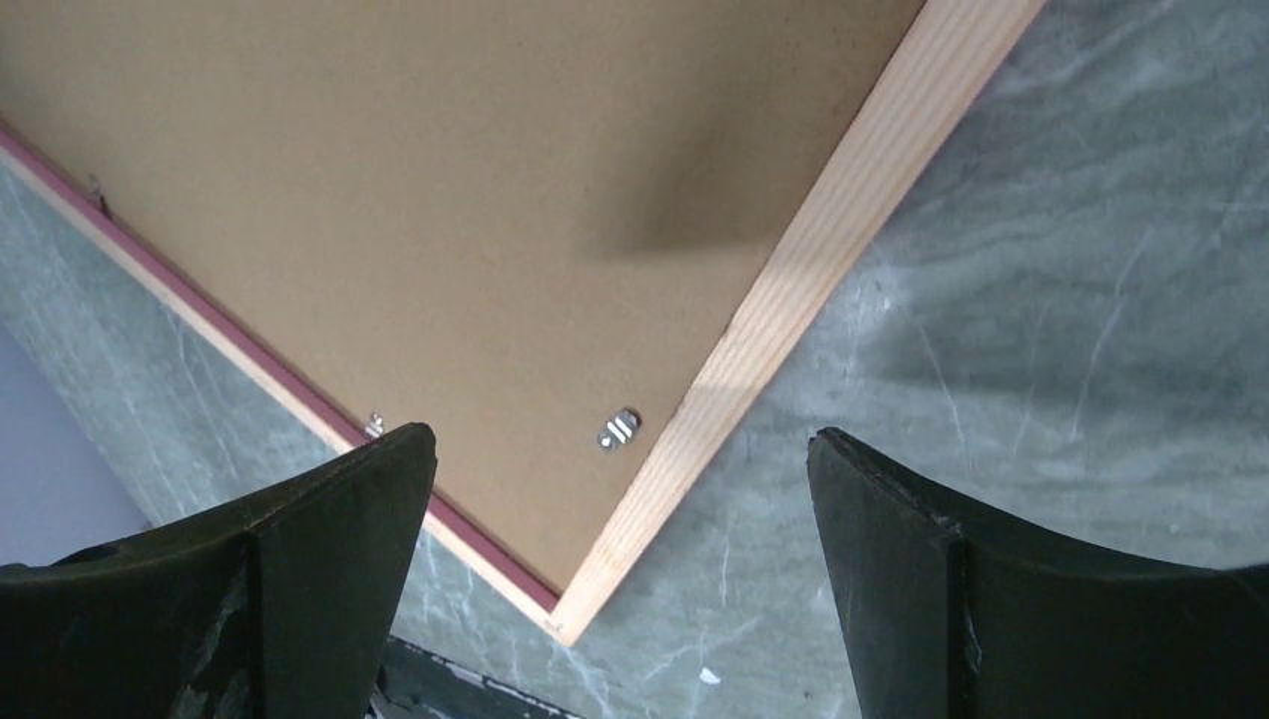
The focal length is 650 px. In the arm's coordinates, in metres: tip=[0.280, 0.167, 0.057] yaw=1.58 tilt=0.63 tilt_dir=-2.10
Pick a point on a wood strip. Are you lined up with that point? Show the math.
Wood strip: at (962, 36)
Where the gripper would land if lowered vertically: (708, 354)
Error right in the picture: about 0.047 m
Error up in the picture: about 0.082 m
Picture right, in the arm's axes = (cos(yaw), sin(yaw)) = (cos(1.58), sin(1.58)) = (-0.009, 1.000)
Picture up, in the arm's axes = (-sin(yaw), cos(yaw)) = (-1.000, -0.009)
Move = error right * picture right + error up * picture up = 0.047 * (-0.009, 1.000) + 0.082 * (-1.000, -0.009) = (-0.082, 0.046) m
Target = tip + move = (0.280, 0.167) + (-0.082, 0.046) = (0.198, 0.213) m
Distance to move = sqrt((-0.082)^2 + 0.046^2) = 0.094 m
Lined up (within 0.02 m)? 0.094 >= 0.02, so no
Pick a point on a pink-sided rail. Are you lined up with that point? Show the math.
Pink-sided rail: at (473, 538)
Where the gripper would land if lowered vertically: (708, 354)
Error right in the picture: about -0.110 m
Error up in the picture: about -0.131 m
Picture right, in the arm's axes = (cos(yaw), sin(yaw)) = (cos(1.58), sin(1.58)) = (-0.009, 1.000)
Picture up, in the arm's axes = (-sin(yaw), cos(yaw)) = (-1.000, -0.009)
Move = error right * picture right + error up * picture up = -0.110 * (-0.009, 1.000) + (-0.131) * (-1.000, -0.009) = (0.132, -0.109) m
Target = tip + move = (0.280, 0.167) + (0.132, -0.109) = (0.412, 0.058) m
Distance to move = sqrt(0.132^2 + (-0.109)^2) = 0.171 m
Lined up (within 0.02 m)? 0.171 >= 0.02, so no
